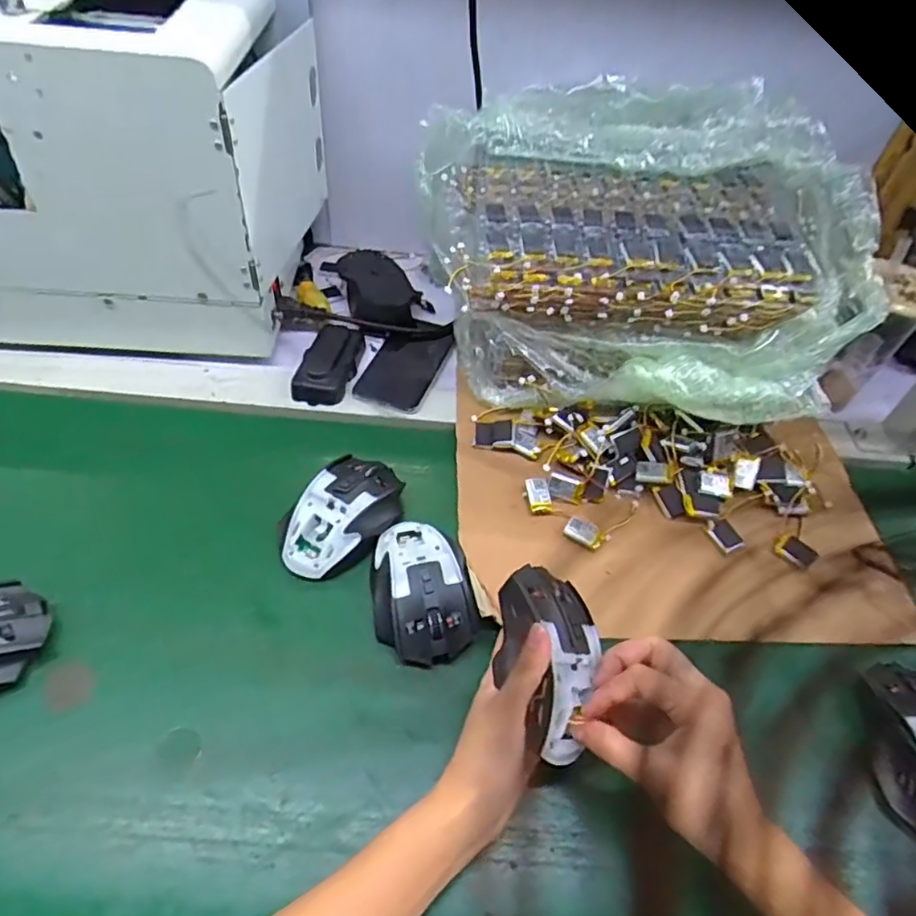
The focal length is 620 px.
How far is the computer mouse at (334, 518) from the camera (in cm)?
49.5
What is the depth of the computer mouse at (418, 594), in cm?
46.0
